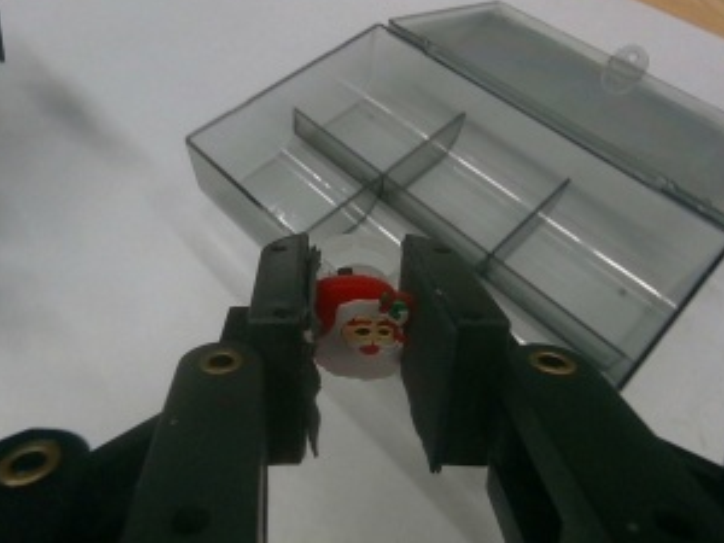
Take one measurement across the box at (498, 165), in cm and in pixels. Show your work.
Physical span ≈ 19.1 cm
Edge pixels: (283, 81), (723, 254)
Span in pixels = √((723 − 283)² + (254 − 81)²) = 473 px
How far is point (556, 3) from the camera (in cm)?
35.2
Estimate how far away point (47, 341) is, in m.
0.221
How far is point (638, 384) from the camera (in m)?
0.207
